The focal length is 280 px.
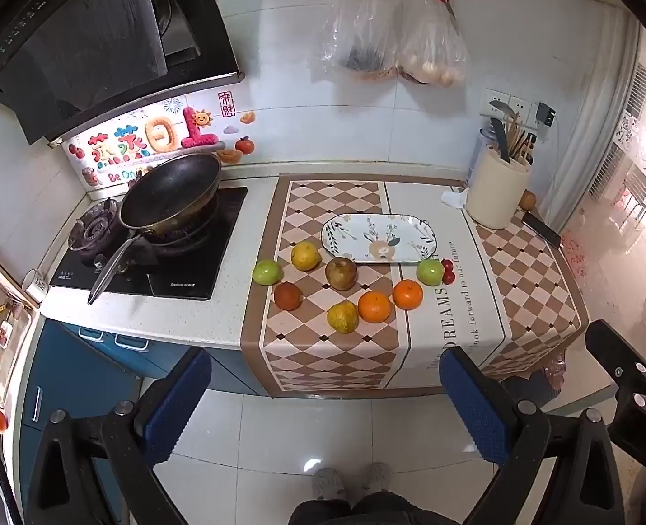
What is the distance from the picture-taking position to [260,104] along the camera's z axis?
2.199ft

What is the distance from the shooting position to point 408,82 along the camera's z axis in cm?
60.2

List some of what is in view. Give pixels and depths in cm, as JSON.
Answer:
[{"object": "empty oval floral plate", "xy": [378, 237], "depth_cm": 66.1}, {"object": "brown pear", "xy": [340, 274], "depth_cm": 54.7}, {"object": "cream utensil holder", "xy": [496, 198], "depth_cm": 61.3}, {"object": "dark red fruit", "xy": [287, 296], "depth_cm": 53.0}, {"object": "frying pan", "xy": [169, 195], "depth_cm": 70.9}]

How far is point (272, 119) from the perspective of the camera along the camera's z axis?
708mm

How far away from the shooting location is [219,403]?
1.130 metres

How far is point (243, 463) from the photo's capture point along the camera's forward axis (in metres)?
0.950

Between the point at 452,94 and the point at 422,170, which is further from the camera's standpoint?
the point at 422,170

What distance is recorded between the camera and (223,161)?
32.25 inches

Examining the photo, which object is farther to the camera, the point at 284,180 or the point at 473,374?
the point at 284,180

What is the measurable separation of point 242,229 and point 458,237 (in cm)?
57.0

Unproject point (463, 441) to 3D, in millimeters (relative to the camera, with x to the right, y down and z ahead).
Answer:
(645, 817, 953)

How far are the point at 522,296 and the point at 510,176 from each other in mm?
297

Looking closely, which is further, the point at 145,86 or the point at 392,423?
the point at 392,423

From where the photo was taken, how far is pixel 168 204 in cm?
70.2

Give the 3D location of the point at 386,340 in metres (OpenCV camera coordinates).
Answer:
(0.121, 0.149, 0.506)

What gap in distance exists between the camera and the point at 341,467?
0.934 meters

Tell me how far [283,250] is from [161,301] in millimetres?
322

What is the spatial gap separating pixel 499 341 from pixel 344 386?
40.3 cm
